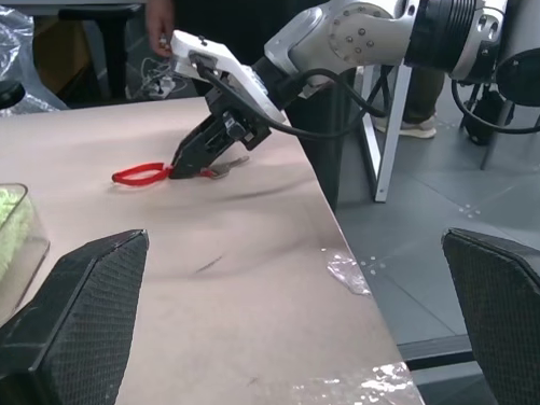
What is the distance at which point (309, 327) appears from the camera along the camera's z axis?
279 mm

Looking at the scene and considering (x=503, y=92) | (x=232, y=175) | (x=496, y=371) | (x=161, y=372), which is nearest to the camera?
(x=496, y=371)

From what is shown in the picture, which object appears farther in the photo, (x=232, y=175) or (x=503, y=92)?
(x=232, y=175)

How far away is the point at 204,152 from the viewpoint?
0.416m

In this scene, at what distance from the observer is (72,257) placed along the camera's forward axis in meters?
0.077

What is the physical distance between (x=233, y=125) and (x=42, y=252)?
7.75 inches

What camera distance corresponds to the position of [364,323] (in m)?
0.279

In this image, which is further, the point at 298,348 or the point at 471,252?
the point at 298,348

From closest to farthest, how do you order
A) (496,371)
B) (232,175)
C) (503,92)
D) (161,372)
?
1. (496,371)
2. (161,372)
3. (503,92)
4. (232,175)

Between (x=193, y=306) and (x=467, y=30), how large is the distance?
28.5cm

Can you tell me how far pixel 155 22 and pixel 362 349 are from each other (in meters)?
0.778

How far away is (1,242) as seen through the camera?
311mm

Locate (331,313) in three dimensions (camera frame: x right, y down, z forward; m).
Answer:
(0.042, 0.076, 0.288)

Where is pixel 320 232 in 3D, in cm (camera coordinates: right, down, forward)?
(4.2, 2.5, 35.5)

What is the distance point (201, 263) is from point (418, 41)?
241 mm

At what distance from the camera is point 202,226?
0.371 meters

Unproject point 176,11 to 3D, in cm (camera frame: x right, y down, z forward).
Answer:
(-18.5, -37.7, 84.4)

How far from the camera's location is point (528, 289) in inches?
2.75

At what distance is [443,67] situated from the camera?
34.4 centimetres

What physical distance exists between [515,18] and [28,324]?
0.356m

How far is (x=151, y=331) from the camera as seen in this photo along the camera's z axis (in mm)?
280

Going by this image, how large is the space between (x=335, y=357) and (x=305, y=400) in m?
0.034

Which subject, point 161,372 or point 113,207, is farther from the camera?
point 113,207
